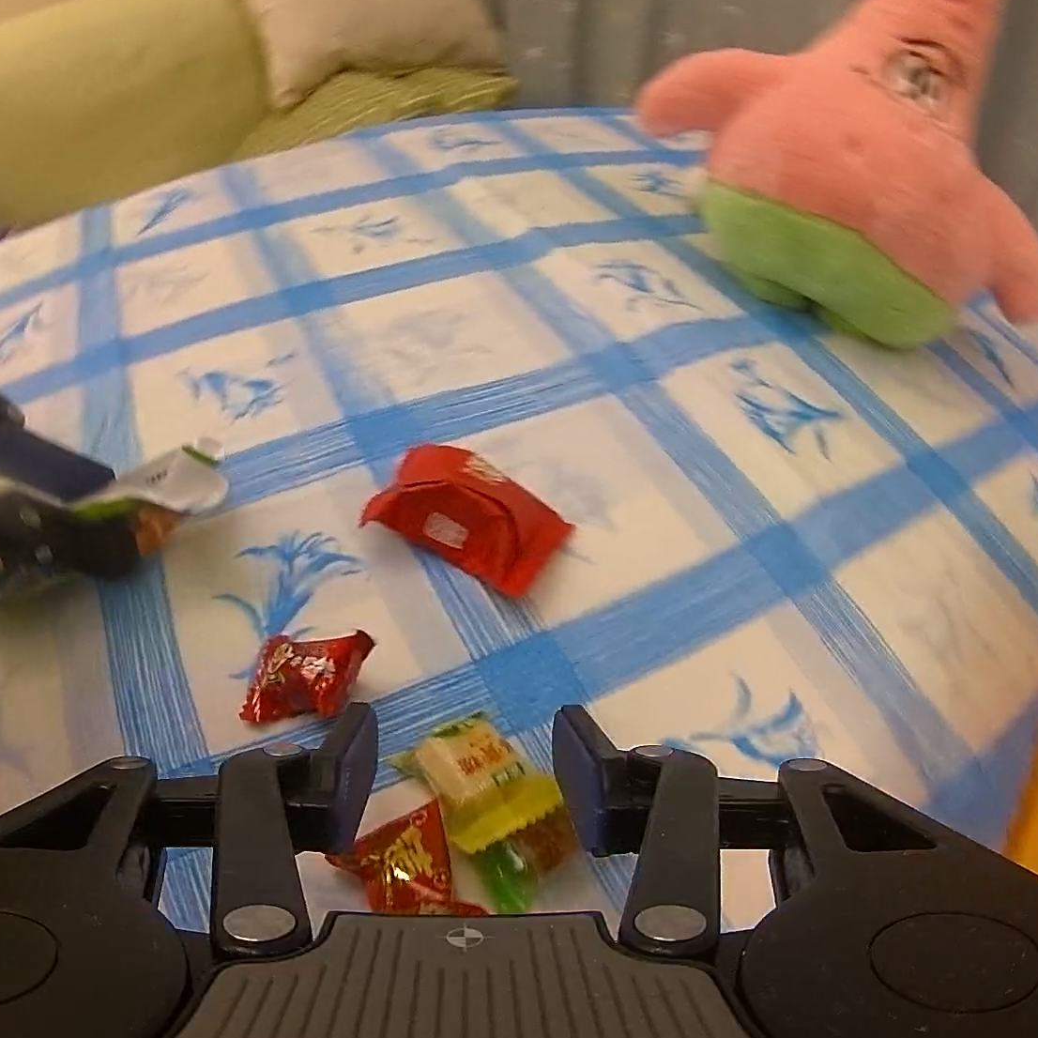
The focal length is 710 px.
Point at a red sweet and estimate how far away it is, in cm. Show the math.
Location: (301, 676)
Edge pixels: (304, 641), (309, 713)
Size in pixels = sqrt((309 - 304)^2 + (713 - 641)^2) = 72 px
True size: about 2.0 cm
Depth = focal length * true size / size in pixels = 710 * 2.0 / 72 = 19.7 cm
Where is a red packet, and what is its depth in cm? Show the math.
Location: (447, 498)
Edge pixels: (395, 477), (552, 554)
Size in pixels = sqrt((552 - 395)^2 + (554 - 477)^2) = 175 px
True size: about 5.8 cm
Depth = focal length * true size / size in pixels = 710 * 5.8 / 175 = 23.5 cm
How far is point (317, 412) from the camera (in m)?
0.285
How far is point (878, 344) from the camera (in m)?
0.335
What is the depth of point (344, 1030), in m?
0.044
